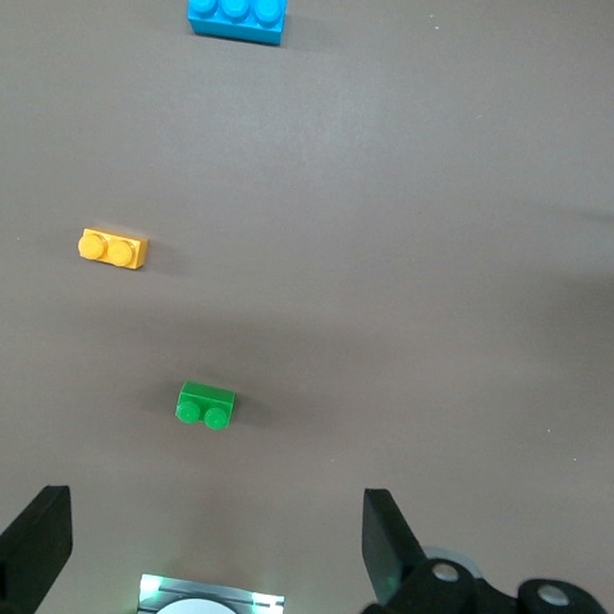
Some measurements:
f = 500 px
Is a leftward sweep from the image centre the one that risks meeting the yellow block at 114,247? Yes.
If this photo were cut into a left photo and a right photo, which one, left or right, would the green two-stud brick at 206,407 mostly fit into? Left.
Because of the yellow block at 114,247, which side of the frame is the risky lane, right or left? Left.
